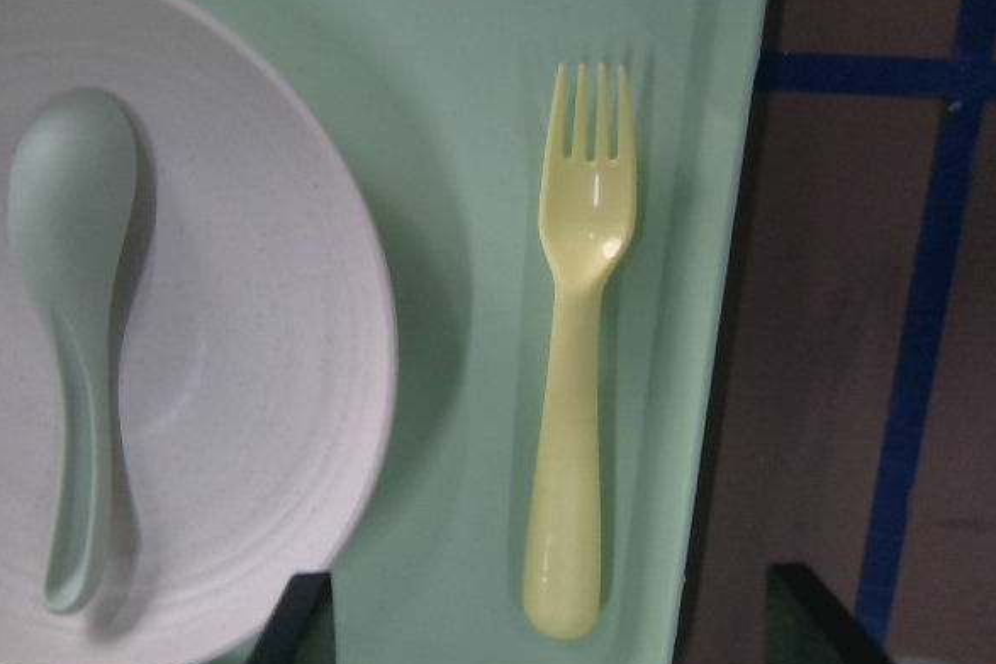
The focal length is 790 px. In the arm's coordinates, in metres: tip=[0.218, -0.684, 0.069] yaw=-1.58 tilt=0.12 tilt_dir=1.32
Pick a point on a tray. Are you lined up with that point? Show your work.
Tray: at (421, 19)
Where the gripper would land: (556, 500)
Error right in the image: about -0.035 m
Error up in the image: about 0.132 m
Image right, in the arm's axes = (cos(yaw), sin(yaw)) = (cos(-1.58), sin(-1.58)) = (-0.009, -1.000)
Image up, in the arm's axes = (-sin(yaw), cos(yaw)) = (1.000, -0.009)
Move = error right * image right + error up * image up = -0.035 * (-0.009, -1.000) + 0.132 * (1.000, -0.009) = (0.132, 0.034) m
Target = tip + move = (0.218, -0.684) + (0.132, 0.034) = (0.350, -0.650) m
Length of the move = sqrt(0.132^2 + 0.034^2) = 0.136 m
Lined up (within 0.02 m)? 0.136 >= 0.02, so no
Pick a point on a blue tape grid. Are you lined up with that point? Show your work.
Blue tape grid: at (968, 78)
Where the gripper would land: (556, 500)
Error right in the image: about 0.105 m
Error up in the image: about 0.110 m
Image right, in the arm's axes = (cos(yaw), sin(yaw)) = (cos(-1.58), sin(-1.58)) = (-0.009, -1.000)
Image up, in the arm's axes = (-sin(yaw), cos(yaw)) = (1.000, -0.009)
Move = error right * image right + error up * image up = 0.105 * (-0.009, -1.000) + 0.110 * (1.000, -0.009) = (0.109, -0.106) m
Target = tip + move = (0.218, -0.684) + (0.109, -0.106) = (0.327, -0.790) m
Length of the move = sqrt(0.109^2 + (-0.106)^2) = 0.152 m
Lined up (within 0.02 m)? 0.152 >= 0.02, so no
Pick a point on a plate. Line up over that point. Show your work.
Plate: at (255, 333)
Where the gripper would land: (556, 500)
Error right in the image: about -0.086 m
Error up in the image: about 0.047 m
Image right, in the arm's axes = (cos(yaw), sin(yaw)) = (cos(-1.58), sin(-1.58)) = (-0.009, -1.000)
Image up, in the arm's axes = (-sin(yaw), cos(yaw)) = (1.000, -0.009)
Move = error right * image right + error up * image up = -0.086 * (-0.009, -1.000) + 0.047 * (1.000, -0.009) = (0.048, 0.086) m
Target = tip + move = (0.218, -0.684) + (0.048, 0.086) = (0.266, -0.598) m
Length of the move = sqrt(0.048^2 + 0.086^2) = 0.098 m
Lined up already (within 0.02 m)? 0.098 >= 0.02, so no
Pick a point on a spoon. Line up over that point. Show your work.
Spoon: at (73, 162)
Where the gripper would land: (556, 500)
Error right in the image: about -0.128 m
Error up in the image: about 0.096 m
Image right, in the arm's axes = (cos(yaw), sin(yaw)) = (cos(-1.58), sin(-1.58)) = (-0.009, -1.000)
Image up, in the arm's axes = (-sin(yaw), cos(yaw)) = (1.000, -0.009)
Move = error right * image right + error up * image up = -0.128 * (-0.009, -1.000) + 0.096 * (1.000, -0.009) = (0.097, 0.127) m
Target = tip + move = (0.218, -0.684) + (0.097, 0.127) = (0.315, -0.557) m
Length of the move = sqrt(0.097^2 + 0.127^2) = 0.160 m
Lined up already (within 0.02 m)? 0.160 >= 0.02, so no
